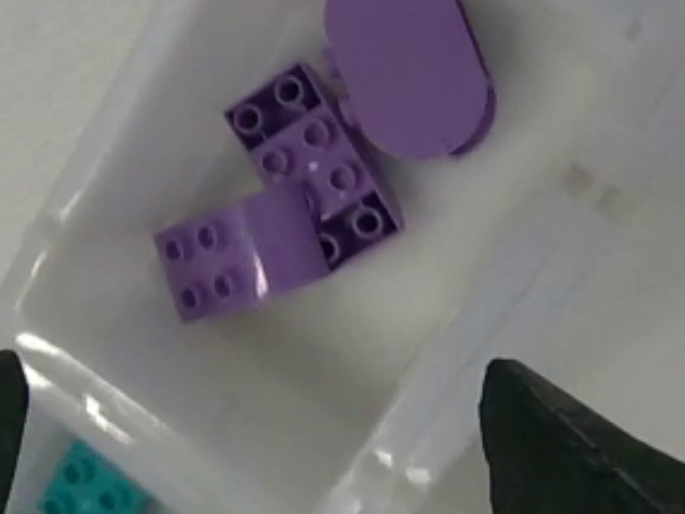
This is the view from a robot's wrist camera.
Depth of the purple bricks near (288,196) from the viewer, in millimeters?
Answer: 291
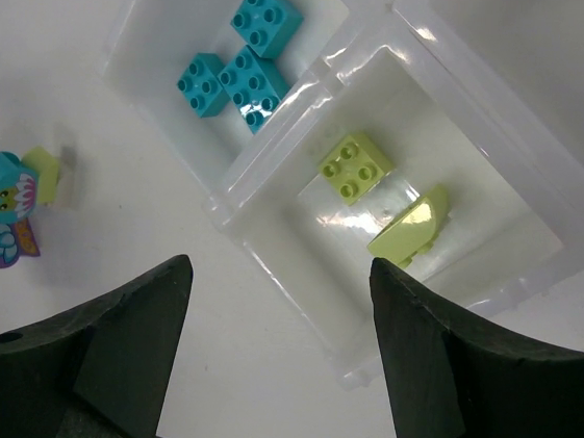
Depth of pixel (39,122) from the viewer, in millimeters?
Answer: 427
